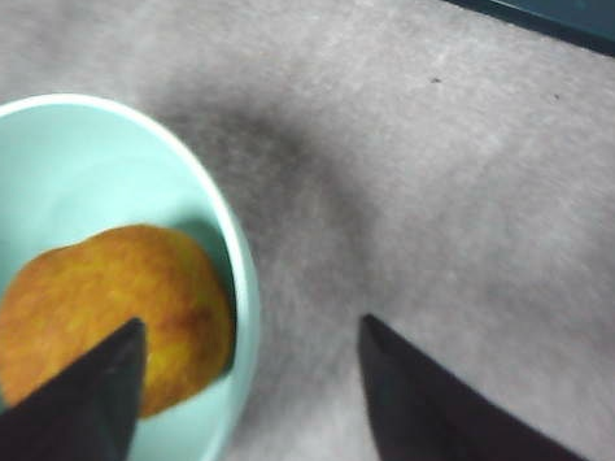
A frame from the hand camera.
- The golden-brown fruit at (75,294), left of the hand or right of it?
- left
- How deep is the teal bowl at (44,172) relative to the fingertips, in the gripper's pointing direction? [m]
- approximately 0.068 m
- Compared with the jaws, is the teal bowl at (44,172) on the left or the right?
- left
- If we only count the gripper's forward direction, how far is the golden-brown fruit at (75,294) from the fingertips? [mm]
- approximately 33 mm
